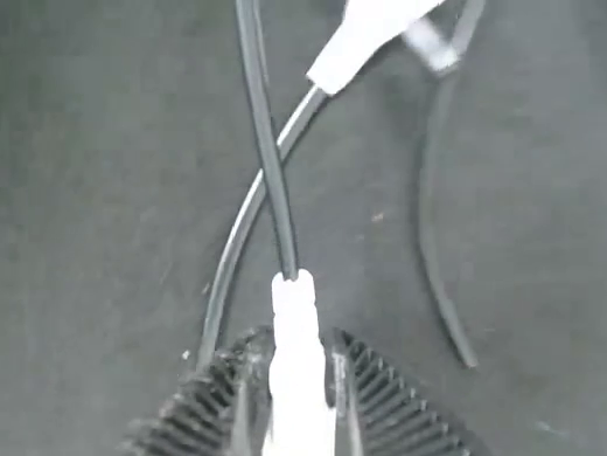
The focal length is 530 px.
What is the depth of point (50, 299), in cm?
15.7
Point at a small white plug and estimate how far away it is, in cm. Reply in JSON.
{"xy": [295, 403], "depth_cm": 12.1}
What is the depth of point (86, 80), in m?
0.143
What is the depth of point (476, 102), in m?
0.160
